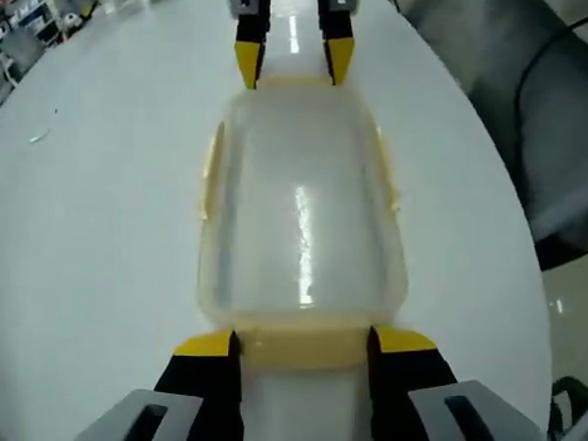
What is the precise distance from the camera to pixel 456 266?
164mm

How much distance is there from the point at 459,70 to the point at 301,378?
1.389 ft

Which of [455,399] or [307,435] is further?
[307,435]

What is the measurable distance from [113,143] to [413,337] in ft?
1.00

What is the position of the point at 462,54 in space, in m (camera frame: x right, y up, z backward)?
(0.251, 0.246, -0.281)

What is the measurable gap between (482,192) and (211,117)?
257 millimetres

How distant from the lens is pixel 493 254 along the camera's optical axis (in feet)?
0.54

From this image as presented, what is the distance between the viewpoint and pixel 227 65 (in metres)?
0.27

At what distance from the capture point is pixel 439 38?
312 millimetres

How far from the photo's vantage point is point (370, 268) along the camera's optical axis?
166mm

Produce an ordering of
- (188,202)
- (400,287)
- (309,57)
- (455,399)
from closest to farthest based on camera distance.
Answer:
(455,399) < (400,287) < (188,202) < (309,57)

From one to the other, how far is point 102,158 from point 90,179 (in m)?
0.03

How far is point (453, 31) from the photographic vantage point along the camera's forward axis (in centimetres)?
28.4

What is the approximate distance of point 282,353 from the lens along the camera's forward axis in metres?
0.12

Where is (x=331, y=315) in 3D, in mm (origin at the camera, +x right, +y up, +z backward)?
(20, -50, -134)

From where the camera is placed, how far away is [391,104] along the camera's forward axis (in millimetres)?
232
